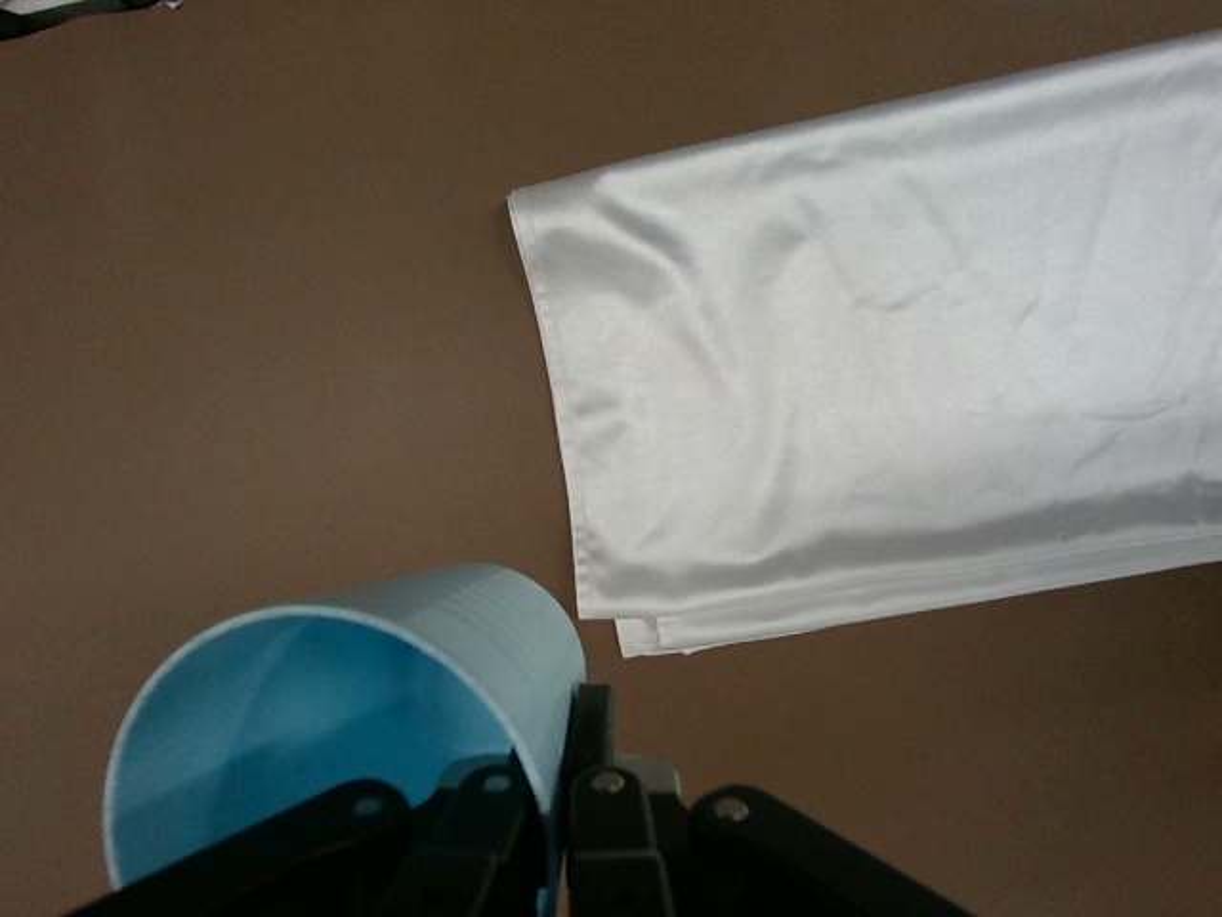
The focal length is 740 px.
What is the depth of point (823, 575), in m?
0.53
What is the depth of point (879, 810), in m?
0.55
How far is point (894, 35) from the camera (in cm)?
50.9
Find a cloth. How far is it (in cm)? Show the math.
Position in the image: (884, 362)
Endpoints: (863, 110), (948, 604)
Size in the image = sqrt((948 - 863)**2 + (604 - 110)**2) = 501 px
True size ~ 35.0 cm
Depth = focal length * true size / size in the image = 740 * 35.0 / 501 = 51.7 cm
